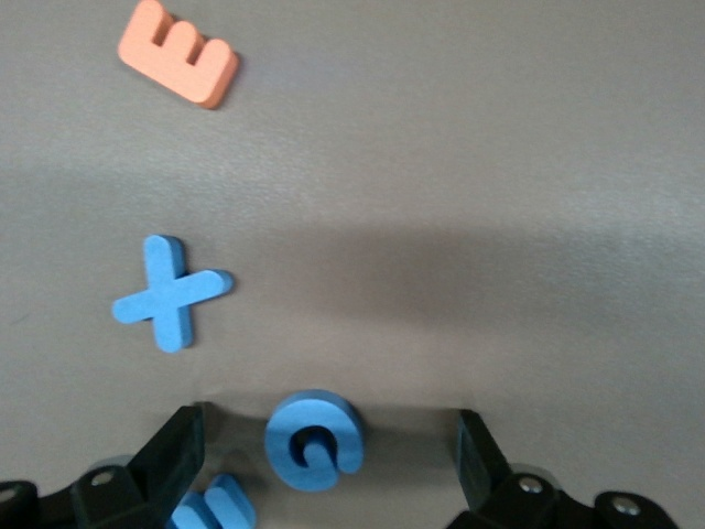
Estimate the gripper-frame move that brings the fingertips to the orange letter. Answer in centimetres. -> left by 4.7 cm / up by 13.1 cm / back by 2.5 cm
